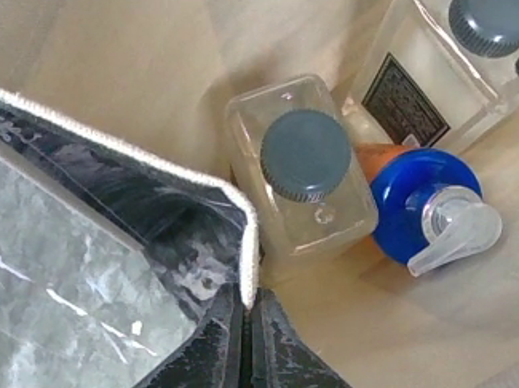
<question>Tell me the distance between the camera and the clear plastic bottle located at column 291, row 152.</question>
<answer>24.2 centimeters.</answer>
